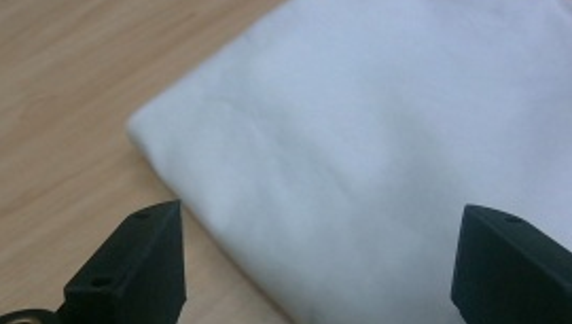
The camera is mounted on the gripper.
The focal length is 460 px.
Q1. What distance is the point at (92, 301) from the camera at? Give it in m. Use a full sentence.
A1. The point at (92, 301) appears at a camera distance of 0.066 metres.

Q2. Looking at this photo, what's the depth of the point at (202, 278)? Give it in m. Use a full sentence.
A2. From where the picture was taken, the point at (202, 278) is about 0.157 metres away.

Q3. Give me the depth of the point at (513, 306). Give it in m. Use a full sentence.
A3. The photo places the point at (513, 306) at a depth of 0.078 metres.

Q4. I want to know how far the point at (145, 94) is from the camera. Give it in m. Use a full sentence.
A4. Looking through the camera, the point at (145, 94) is about 0.232 metres away.

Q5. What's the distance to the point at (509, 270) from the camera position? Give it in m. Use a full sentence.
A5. The camera depth at the point at (509, 270) is 0.080 metres.

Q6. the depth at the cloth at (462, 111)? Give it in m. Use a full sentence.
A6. The distance between the lens and the cloth at (462, 111) is 0.157 metres.

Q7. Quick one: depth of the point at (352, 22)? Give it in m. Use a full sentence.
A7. The point at (352, 22) sits 0.194 metres from the camera.

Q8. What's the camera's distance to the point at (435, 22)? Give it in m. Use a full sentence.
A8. The distance from the camera to the point at (435, 22) is 0.194 metres.

